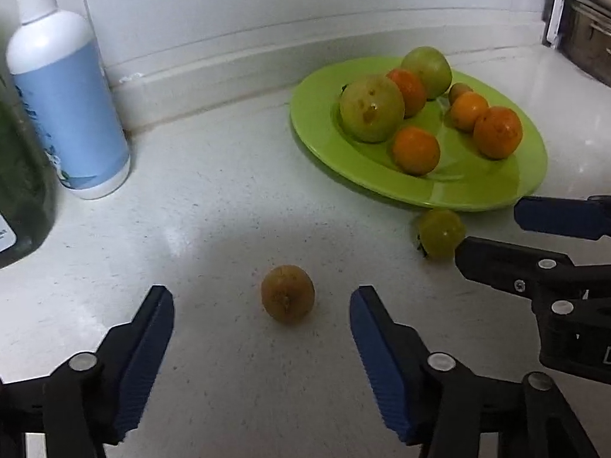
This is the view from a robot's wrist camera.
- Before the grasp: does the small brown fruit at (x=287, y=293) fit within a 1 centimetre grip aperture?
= No
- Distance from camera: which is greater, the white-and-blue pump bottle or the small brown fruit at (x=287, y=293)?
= white-and-blue pump bottle
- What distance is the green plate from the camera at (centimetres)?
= 20.9
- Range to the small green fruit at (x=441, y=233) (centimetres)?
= 17.7
